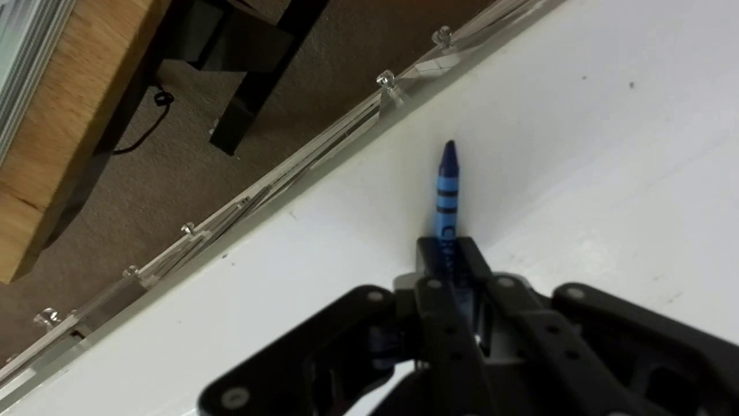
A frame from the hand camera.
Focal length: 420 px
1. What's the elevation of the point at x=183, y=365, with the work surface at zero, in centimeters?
0.0 cm
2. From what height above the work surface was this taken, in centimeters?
16.6 cm
